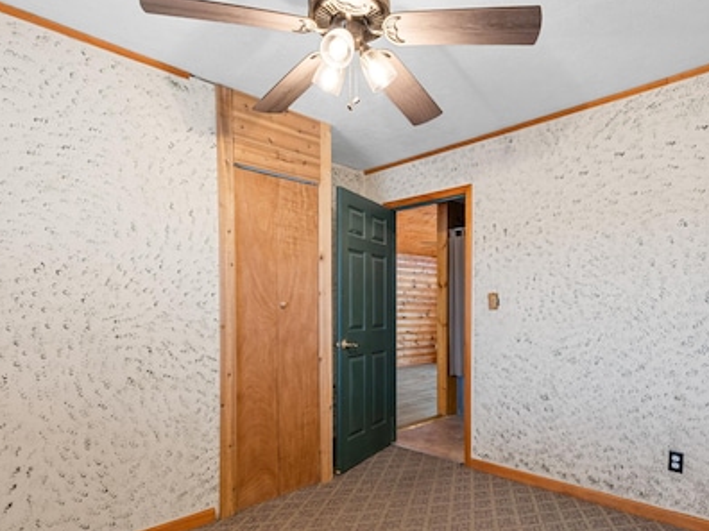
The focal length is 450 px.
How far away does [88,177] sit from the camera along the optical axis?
230 centimetres

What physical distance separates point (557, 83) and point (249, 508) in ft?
9.92

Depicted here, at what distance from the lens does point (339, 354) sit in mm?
3206

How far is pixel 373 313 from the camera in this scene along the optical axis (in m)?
3.53

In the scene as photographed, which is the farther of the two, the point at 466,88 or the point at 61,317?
the point at 466,88

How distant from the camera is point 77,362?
2184 mm

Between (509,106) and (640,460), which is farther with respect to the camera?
(509,106)

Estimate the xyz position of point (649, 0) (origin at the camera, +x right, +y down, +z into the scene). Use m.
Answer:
(1.22, -1.08, 1.84)

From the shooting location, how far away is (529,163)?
119 inches

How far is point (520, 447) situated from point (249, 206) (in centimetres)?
237

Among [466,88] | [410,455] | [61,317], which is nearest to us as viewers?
[61,317]

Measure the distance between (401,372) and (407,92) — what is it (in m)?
6.37

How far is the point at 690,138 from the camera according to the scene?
231 centimetres

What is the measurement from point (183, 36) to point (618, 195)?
8.00ft

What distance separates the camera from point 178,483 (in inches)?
94.4

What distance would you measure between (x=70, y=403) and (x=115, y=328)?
38cm

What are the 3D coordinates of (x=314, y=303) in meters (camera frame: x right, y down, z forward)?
(-0.25, 0.27, 3.08)

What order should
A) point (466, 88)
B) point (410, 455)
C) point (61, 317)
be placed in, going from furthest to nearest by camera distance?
1. point (410, 455)
2. point (466, 88)
3. point (61, 317)

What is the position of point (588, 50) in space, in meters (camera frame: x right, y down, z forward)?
(1.16, -1.04, 2.21)

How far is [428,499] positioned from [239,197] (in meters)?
2.16

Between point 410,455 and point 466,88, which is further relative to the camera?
point 410,455

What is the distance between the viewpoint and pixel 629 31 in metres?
2.04

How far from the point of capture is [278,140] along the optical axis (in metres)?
2.98
